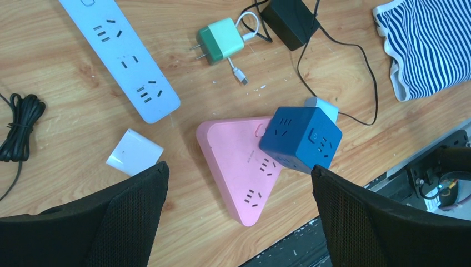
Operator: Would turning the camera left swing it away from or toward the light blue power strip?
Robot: Toward
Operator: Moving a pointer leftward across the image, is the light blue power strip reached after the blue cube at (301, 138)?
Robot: Yes
